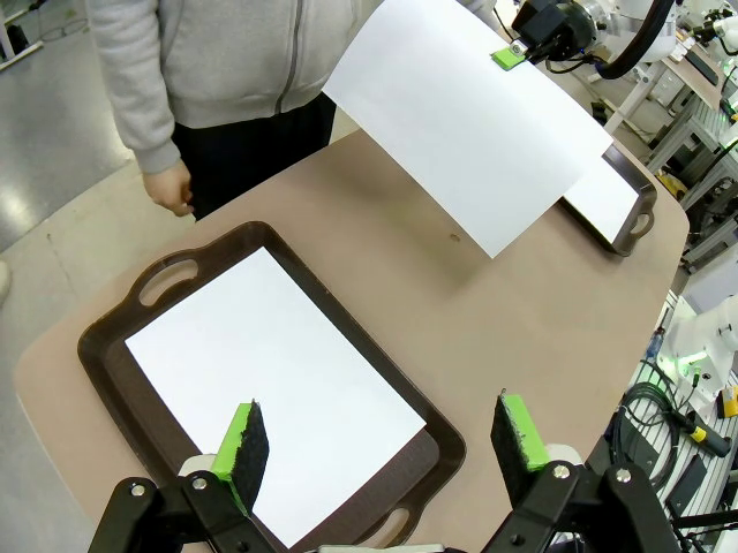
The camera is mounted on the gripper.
From the viewpoint of this photo, the point at (541,202) is 40.4 cm away.
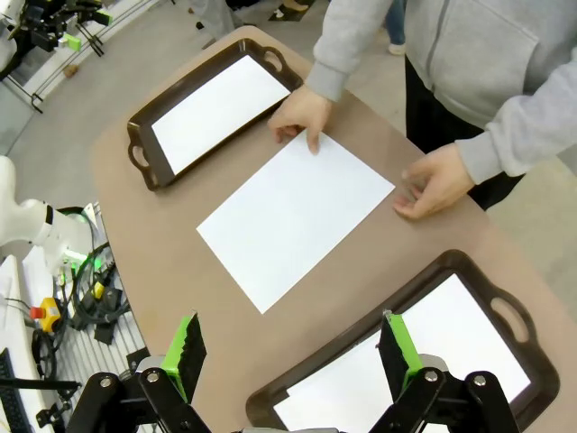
From the viewpoint of this photo, the point at (182,260) is 57.0 cm away.
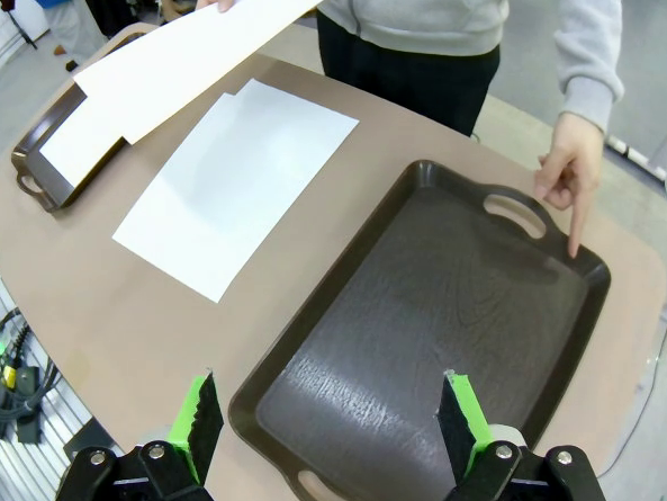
From the viewpoint of this photo, the point at (573,341) is 39.4 cm away.
